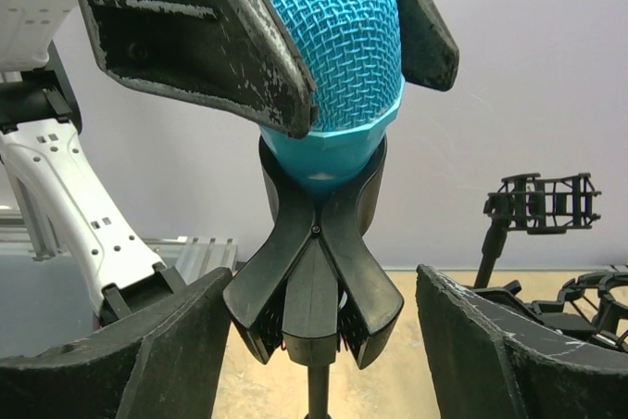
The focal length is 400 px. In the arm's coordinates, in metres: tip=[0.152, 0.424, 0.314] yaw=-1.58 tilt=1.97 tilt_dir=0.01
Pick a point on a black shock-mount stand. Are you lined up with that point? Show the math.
Black shock-mount stand: pixel (311, 295)
Spot straight below the gripper: (320, 297)
Offset right in the picture ≈ -0.004 m
Offset up in the picture ≈ -0.031 m
Picture right, in the arm's axes = (cos(yaw), sin(yaw)) = (cos(-1.58), sin(-1.58)) = (-0.009, -1.000)
Picture up, in the arm's axes = (-sin(yaw), cos(yaw)) = (1.000, -0.009)
Move = offset right * picture right + offset up * picture up = -0.004 * (-0.009, -1.000) + (-0.031) * (1.000, -0.009) = (-0.031, 0.004) m
New position = tip + move = (0.152, 0.424) + (-0.031, 0.004) = (0.121, 0.428) m
Length of the move = sqrt((-0.031)^2 + 0.004^2) = 0.031 m
Lined up (within 0.02 m)? 0.031 >= 0.02, so no
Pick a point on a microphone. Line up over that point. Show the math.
Microphone: pixel (344, 30)
Spot straight below the gripper: (320, 297)
Offset right in the picture ≈ 0.000 m
Offset up in the picture ≈ -0.019 m (measured in the arm's xy plane; from this camera angle, the point appears above the landing spot)
Picture right, in the arm's axes = (cos(yaw), sin(yaw)) = (cos(-1.58), sin(-1.58)) = (-0.009, -1.000)
Picture up, in the arm's axes = (-sin(yaw), cos(yaw)) = (1.000, -0.009)
Move = offset right * picture right + offset up * picture up = 0.000 * (-0.009, -1.000) + (-0.019) * (1.000, -0.009) = (-0.019, 0.000) m
New position = tip + move = (0.152, 0.424) + (-0.019, 0.000) = (0.133, 0.424) m
Length of the move = sqrt((-0.019)^2 + 0.000^2) = 0.019 m
Lined up before moving (within 0.02 m)? 0.019 < 0.02, so yes
